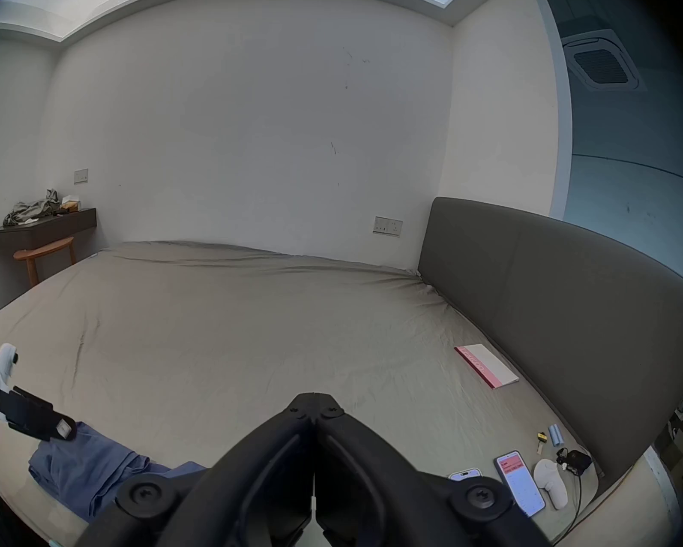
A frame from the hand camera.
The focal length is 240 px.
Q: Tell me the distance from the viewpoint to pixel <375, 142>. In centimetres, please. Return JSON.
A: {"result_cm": 128.8}
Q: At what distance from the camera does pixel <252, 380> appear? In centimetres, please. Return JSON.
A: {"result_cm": 47.3}
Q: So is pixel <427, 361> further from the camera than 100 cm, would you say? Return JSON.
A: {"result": false}
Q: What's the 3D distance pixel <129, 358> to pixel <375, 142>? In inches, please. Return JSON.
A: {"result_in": 58.4}
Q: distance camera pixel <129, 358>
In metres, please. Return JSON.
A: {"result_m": 0.406}
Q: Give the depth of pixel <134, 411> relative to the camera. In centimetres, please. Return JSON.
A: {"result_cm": 29.3}
